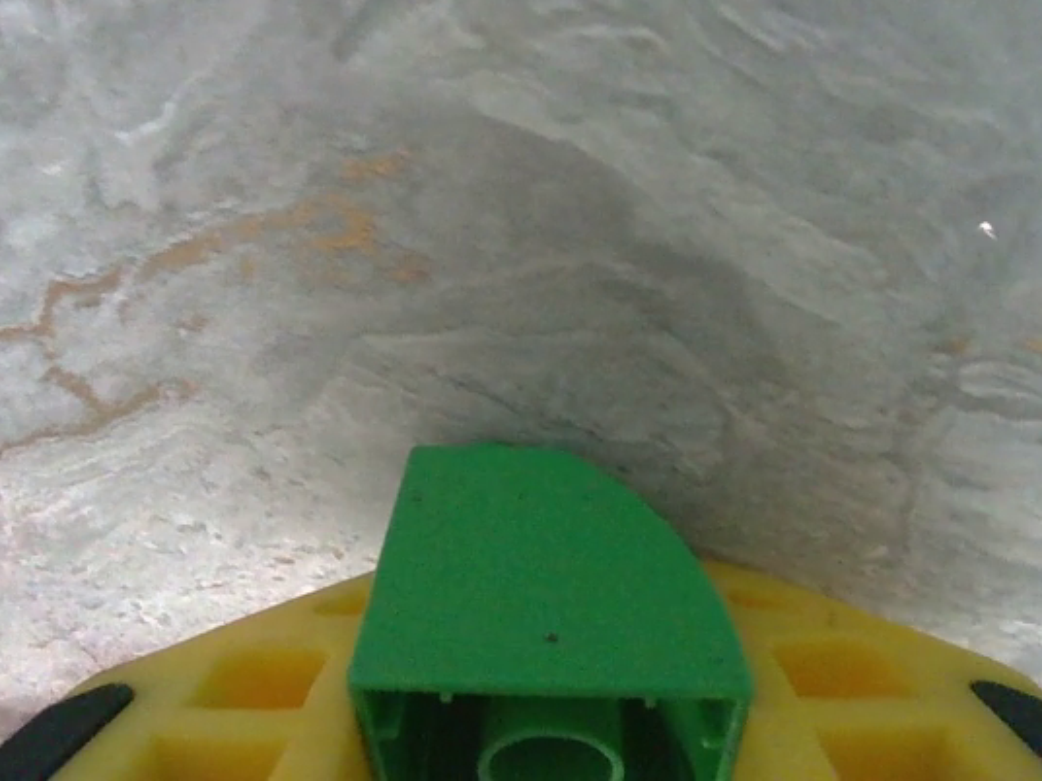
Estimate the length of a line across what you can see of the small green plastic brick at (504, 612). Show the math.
True span ≈ 3.0 cm
Edges: (366, 612), (726, 612)
Span in the image = 726 - 366 = 360 px
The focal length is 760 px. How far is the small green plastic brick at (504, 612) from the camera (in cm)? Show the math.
Distance from the camera = focal length × true span / span in the image = 760 × 3.0 / 360 = 6.3 cm
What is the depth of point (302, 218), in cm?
8.0
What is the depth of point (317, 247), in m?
0.081
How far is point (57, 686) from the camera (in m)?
0.144
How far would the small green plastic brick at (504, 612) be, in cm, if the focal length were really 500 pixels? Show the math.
Distance from the camera = focal length × true span / span in the image = 500 × 3.0 / 360 = 4.2 cm
